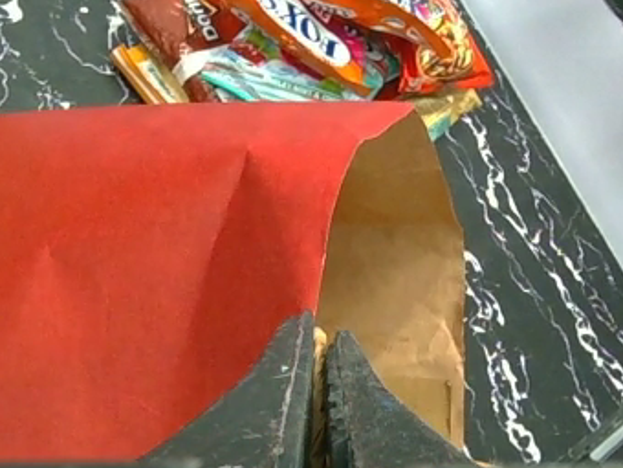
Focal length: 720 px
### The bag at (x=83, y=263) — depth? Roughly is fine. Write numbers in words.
one hundred ninety-eight millimetres

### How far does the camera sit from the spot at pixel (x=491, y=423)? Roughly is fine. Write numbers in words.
six hundred five millimetres

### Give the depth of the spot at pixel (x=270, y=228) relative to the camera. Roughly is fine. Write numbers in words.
one hundred ninety millimetres

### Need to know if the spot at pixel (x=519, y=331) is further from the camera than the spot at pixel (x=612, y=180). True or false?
false

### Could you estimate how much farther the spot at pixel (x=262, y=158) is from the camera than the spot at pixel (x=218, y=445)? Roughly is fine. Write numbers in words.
one hundred twenty millimetres

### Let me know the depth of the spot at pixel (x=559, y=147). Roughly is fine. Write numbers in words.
eight hundred thirty-five millimetres

